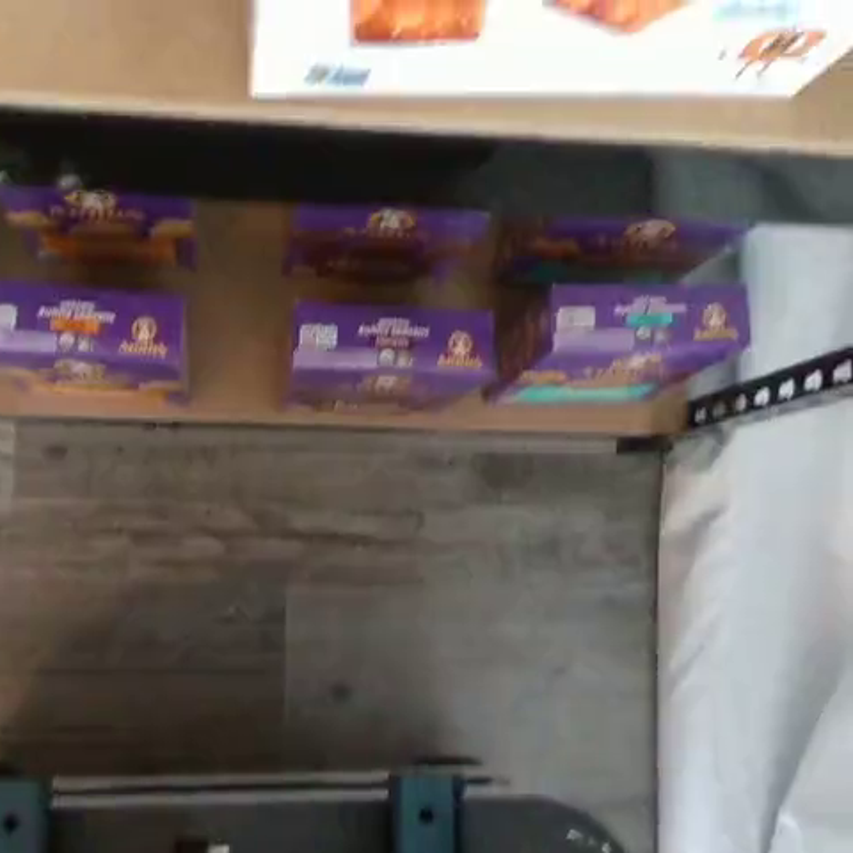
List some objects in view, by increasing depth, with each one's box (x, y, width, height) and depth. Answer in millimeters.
1. purple snack box: [290, 302, 204, 109]; 725 mm
2. purple snack box: [498, 284, 252, 119]; 739 mm
3. purple snack box: [284, 204, 206, 79]; 827 mm
4. purple snack box: [499, 219, 249, 65]; 858 mm

